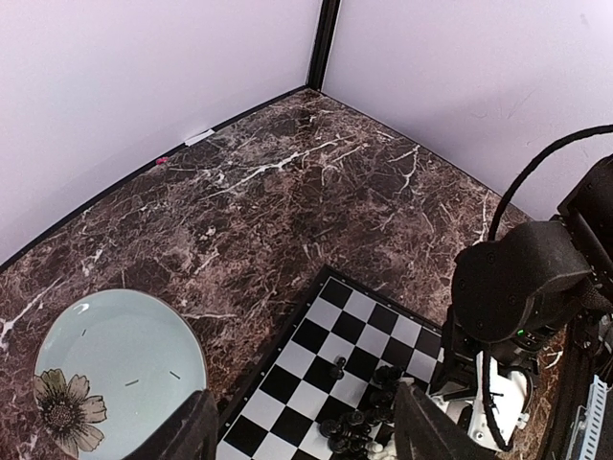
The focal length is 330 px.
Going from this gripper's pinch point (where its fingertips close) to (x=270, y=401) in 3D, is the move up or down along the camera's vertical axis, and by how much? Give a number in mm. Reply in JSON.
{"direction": "down", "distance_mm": 110}

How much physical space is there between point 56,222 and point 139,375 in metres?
0.289

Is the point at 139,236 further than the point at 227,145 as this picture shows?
No

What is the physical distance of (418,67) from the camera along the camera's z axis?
0.616 meters

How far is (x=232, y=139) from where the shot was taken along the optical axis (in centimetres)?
56.5

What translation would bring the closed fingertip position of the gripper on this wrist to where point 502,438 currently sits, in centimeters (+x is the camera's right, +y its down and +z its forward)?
(14.3, 9.4, 7.9)

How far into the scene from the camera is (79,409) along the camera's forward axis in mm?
250

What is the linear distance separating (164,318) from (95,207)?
22.7 cm

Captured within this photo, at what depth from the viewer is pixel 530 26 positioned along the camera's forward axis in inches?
16.28

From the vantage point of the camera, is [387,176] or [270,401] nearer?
[270,401]

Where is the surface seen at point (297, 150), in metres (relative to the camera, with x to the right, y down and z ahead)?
(-0.002, -0.141, 0.567)

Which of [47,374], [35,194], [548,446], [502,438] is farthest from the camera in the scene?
[35,194]

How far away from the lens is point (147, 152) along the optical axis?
509mm

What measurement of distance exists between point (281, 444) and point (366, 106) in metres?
0.732

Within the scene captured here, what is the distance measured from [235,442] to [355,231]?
31.8 cm

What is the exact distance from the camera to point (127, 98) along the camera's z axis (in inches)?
16.38

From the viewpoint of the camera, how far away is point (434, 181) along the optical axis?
1.884ft

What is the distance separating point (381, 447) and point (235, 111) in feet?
2.048

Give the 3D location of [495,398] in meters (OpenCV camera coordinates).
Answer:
(0.144, 0.121, 0.189)

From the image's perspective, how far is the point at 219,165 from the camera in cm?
51.5

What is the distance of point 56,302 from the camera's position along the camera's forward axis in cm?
32.5

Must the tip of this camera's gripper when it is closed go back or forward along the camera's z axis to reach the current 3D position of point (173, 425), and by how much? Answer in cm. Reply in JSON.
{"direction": "back", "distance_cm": 2.6}

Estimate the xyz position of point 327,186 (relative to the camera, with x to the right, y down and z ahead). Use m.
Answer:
(0.046, -0.072, 0.518)

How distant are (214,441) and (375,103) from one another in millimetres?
786

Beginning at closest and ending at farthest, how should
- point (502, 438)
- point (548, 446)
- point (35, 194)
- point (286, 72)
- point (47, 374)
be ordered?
point (502, 438), point (47, 374), point (548, 446), point (35, 194), point (286, 72)

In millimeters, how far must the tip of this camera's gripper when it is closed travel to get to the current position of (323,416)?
232

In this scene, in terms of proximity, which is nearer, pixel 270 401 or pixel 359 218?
pixel 270 401
